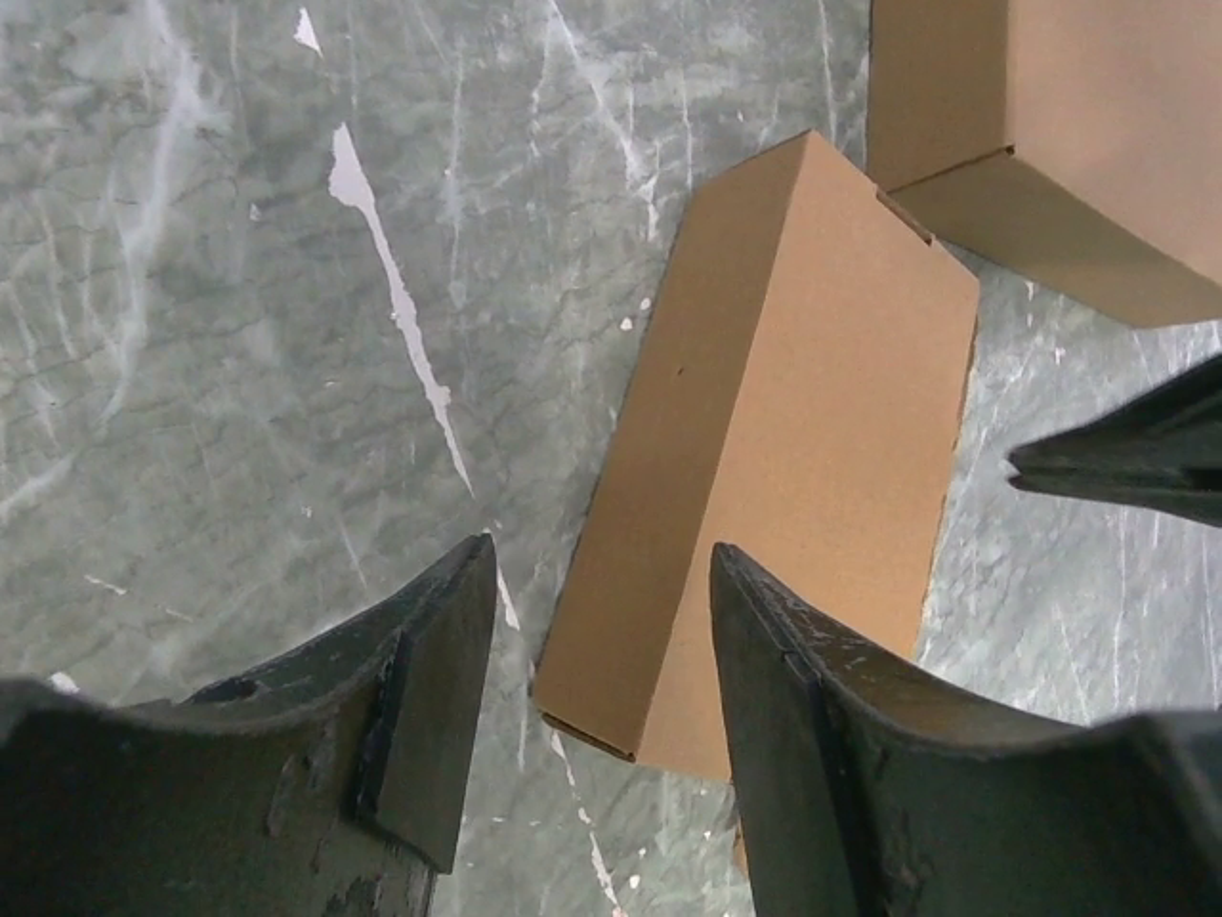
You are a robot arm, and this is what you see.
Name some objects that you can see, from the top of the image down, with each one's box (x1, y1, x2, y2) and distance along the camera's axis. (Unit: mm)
1. brown cardboard box: [869, 0, 1222, 327]; 286 mm
2. brown cardboard box: [535, 134, 978, 779]; 206 mm

